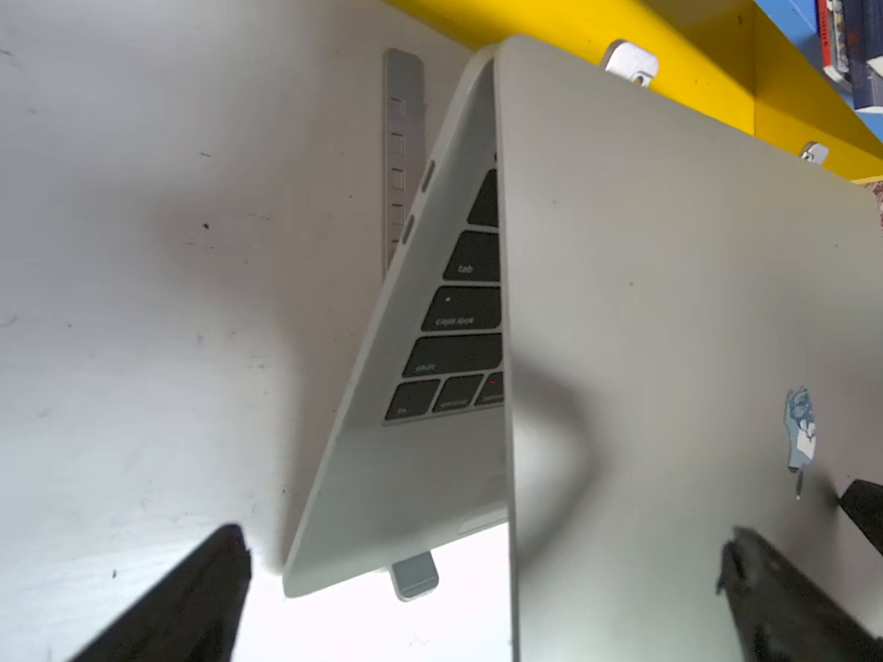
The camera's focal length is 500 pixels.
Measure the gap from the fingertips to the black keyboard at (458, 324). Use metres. It measures 0.076 meters.
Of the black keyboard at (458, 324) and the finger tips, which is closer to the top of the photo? The black keyboard at (458, 324) is closer to the top edge than the finger tips.
